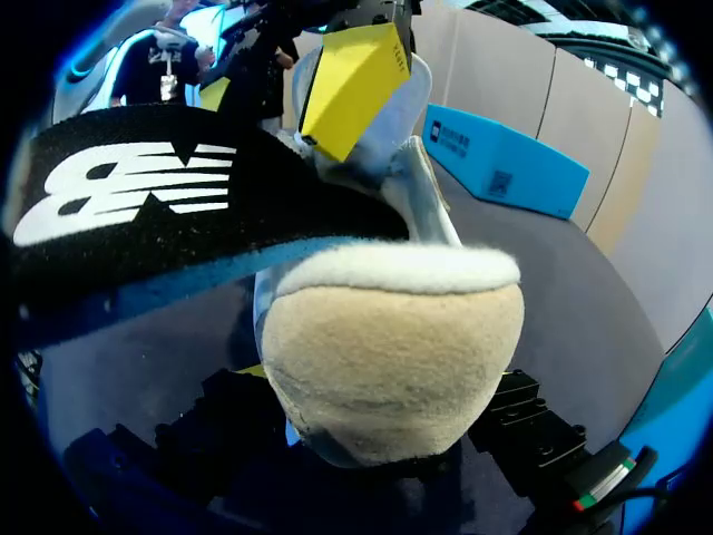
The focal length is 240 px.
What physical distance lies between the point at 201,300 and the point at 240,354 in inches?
2.62

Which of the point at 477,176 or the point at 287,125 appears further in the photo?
the point at 287,125

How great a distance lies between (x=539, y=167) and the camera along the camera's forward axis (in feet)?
1.044

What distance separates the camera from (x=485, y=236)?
27.4 centimetres

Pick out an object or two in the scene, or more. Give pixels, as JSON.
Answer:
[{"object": "insole", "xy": [168, 213]}]

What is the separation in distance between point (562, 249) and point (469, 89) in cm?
167.9

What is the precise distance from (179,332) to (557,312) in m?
0.349

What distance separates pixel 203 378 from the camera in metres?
0.112

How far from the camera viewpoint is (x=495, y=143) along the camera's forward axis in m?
0.296

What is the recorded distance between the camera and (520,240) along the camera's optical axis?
0.938 ft

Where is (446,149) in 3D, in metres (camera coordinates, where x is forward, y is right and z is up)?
(0.457, 0.166, 0.279)

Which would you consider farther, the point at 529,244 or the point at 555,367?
the point at 529,244

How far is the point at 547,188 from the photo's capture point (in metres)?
0.350

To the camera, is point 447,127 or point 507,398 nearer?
point 507,398

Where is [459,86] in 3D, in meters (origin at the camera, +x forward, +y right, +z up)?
(1.239, 0.650, 1.396)

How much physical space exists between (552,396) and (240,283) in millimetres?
270

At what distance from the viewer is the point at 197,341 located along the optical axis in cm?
12.9

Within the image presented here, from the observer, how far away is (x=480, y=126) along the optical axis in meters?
0.320
